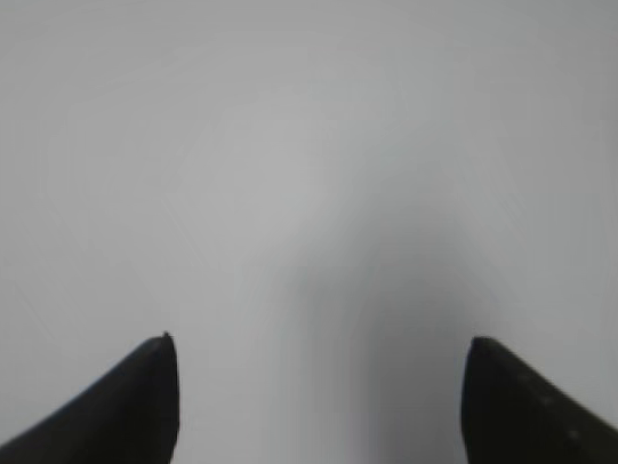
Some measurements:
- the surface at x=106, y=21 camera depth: 14 inches
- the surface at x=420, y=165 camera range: 13 inches
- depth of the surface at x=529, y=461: 4 inches
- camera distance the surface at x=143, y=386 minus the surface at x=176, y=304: -10 inches
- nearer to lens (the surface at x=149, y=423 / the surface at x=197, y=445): the surface at x=149, y=423
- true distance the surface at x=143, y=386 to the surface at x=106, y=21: 13 inches
